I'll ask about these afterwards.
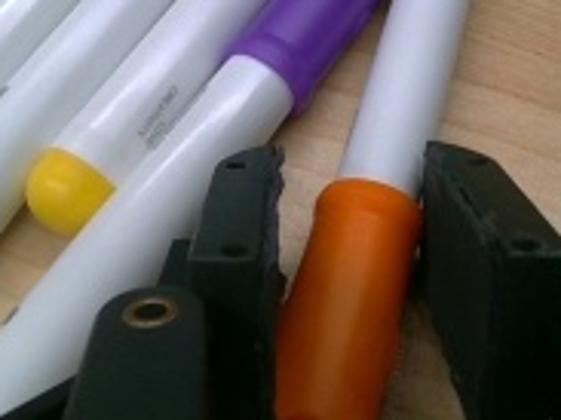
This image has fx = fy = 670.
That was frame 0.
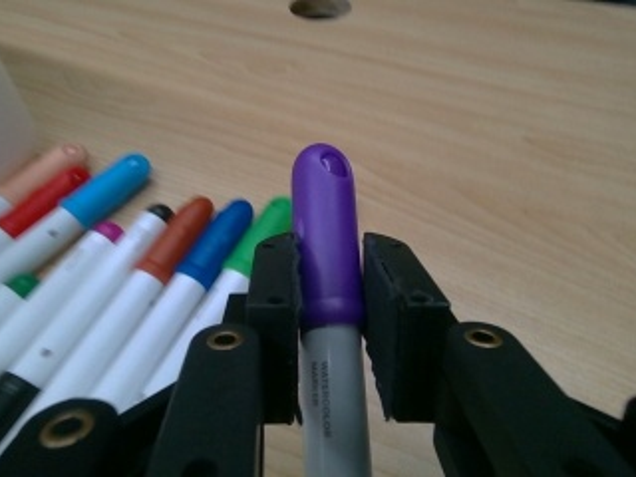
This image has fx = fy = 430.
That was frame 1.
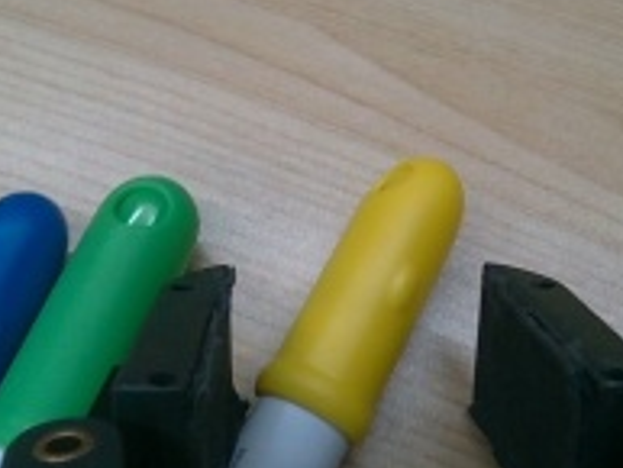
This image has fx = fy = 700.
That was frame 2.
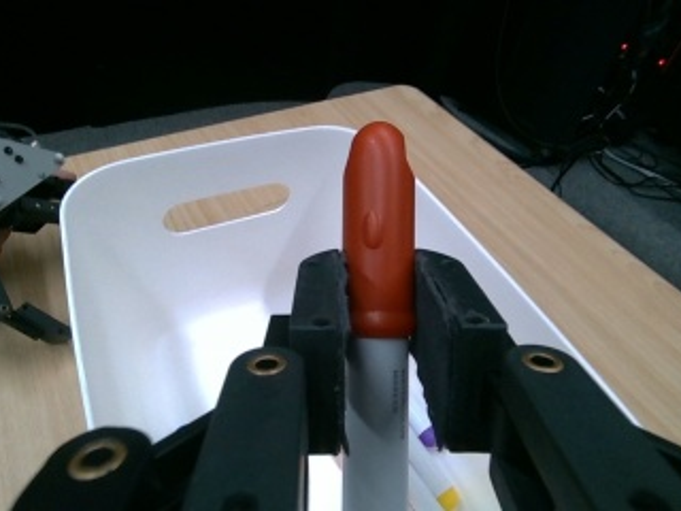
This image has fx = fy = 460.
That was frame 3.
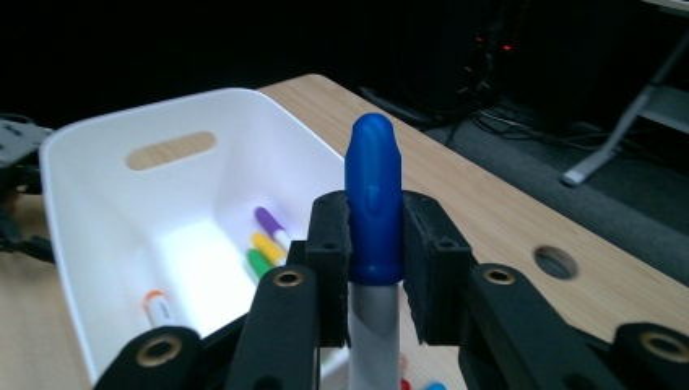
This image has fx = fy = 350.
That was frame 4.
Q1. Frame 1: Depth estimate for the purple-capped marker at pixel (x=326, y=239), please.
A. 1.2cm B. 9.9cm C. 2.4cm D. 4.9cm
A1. B. 9.9cm

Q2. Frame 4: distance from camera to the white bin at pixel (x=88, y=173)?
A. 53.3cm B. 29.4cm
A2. B. 29.4cm

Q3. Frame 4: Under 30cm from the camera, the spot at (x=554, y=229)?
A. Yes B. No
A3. B. No

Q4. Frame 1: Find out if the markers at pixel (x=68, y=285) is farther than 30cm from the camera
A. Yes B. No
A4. B. No

